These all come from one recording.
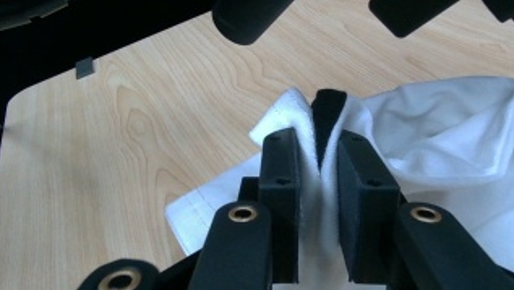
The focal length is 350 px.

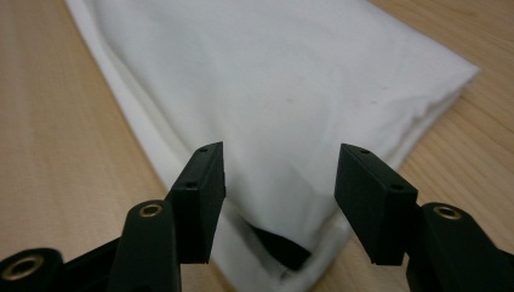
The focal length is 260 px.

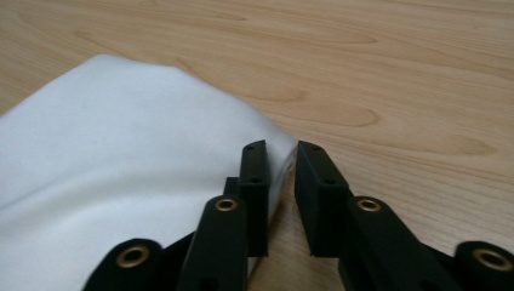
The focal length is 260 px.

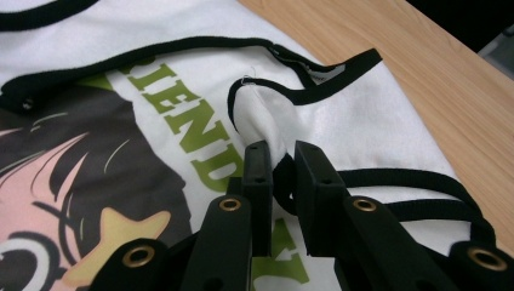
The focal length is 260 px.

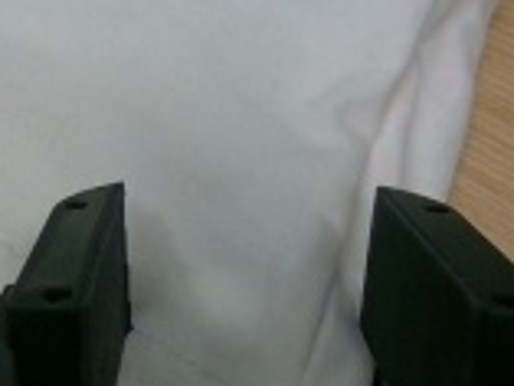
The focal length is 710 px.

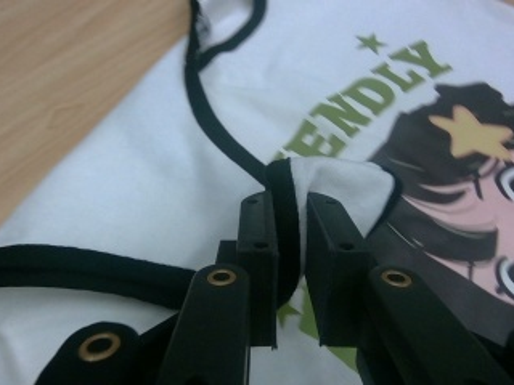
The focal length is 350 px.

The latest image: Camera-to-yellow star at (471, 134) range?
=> 16.9 centimetres, roughly.
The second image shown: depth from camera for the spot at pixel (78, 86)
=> 15.8 centimetres.
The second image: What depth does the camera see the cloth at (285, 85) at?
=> It's 16.2 centimetres away.
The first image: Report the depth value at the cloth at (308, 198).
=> 9.6 centimetres.
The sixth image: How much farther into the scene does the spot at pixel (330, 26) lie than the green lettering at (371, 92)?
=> My estimate is 3.2 centimetres.
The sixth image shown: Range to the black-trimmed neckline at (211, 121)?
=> The depth is 16.4 centimetres.
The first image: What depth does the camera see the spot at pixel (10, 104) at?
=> It's 41.2 centimetres away.
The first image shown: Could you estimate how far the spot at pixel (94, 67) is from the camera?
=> 43.0 centimetres, roughly.
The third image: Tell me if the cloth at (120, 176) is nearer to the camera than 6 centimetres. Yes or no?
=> no
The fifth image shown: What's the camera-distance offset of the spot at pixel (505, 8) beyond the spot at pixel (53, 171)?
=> 6.8 centimetres.
